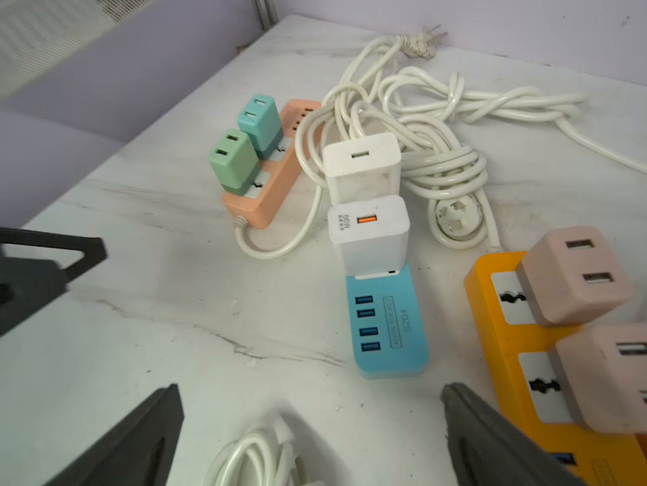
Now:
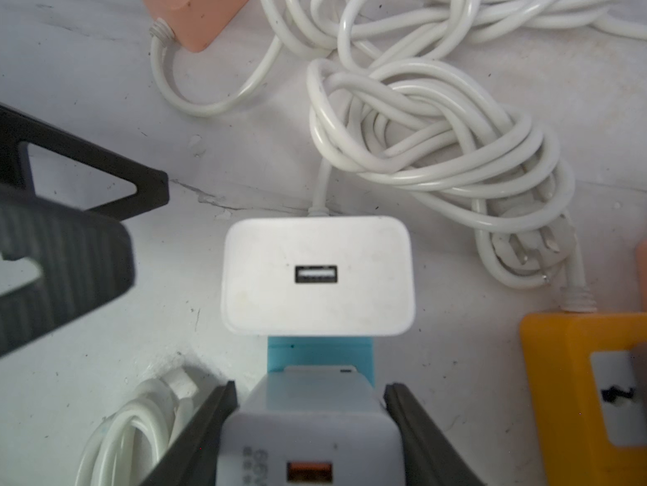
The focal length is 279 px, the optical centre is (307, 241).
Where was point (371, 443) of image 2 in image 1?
moved
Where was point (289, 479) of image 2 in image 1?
moved
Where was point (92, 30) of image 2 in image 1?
[174, 225]
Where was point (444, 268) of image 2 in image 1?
[431, 415]
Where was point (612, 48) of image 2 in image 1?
[551, 220]
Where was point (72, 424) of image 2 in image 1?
out of view
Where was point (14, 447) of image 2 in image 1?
out of view
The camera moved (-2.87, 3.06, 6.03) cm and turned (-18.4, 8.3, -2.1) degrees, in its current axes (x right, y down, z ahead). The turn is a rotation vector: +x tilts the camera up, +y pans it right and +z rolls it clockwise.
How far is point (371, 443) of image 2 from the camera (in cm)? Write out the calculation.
Match in image 1: it moved, so can't triangulate
Estimated depth ≈ 6.1 cm
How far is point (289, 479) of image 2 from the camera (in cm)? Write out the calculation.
Match in image 1: it moved, so can't triangulate
Estimated depth ≈ 6.1 cm
